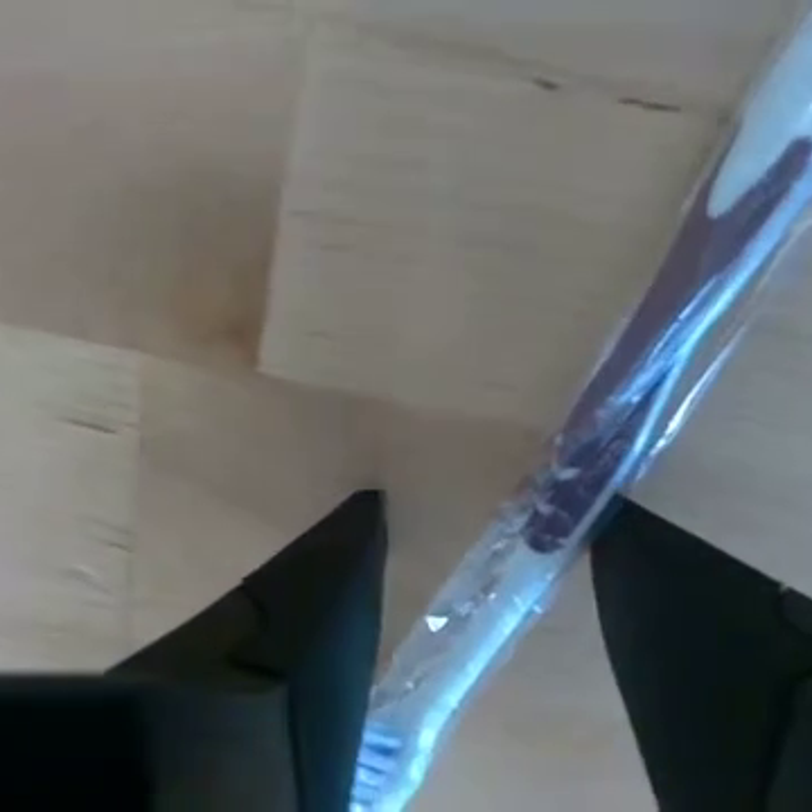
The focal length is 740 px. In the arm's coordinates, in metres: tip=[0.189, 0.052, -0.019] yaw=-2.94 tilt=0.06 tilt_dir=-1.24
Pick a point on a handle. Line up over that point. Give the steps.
Handle: at (501, 580)
Going straight down, the gripper lands at: (495, 527)
Error right in the picture ~ 0.001 m
Error up in the picture ~ -0.008 m
Picture right, in the arm's axes = (cos(yaw), sin(yaw)) = (cos(-2.94), sin(-2.94)) = (-0.980, -0.200)
Picture up, in the arm's axes = (-sin(yaw), cos(yaw)) = (0.200, -0.980)
Move = error right * picture right + error up * picture up = 0.001 * (-0.980, -0.200) + (-0.008) * (0.200, -0.980) = (-0.003, 0.008) m
Goal = tip + move = (0.189, 0.052) + (-0.003, 0.008) = (0.186, 0.060) m
Distance to move = sqrt((-0.003)**2 + 0.008**2) = 0.009 m
Lined up already (within 0.02 m)? 0.009 < 0.02, so yes
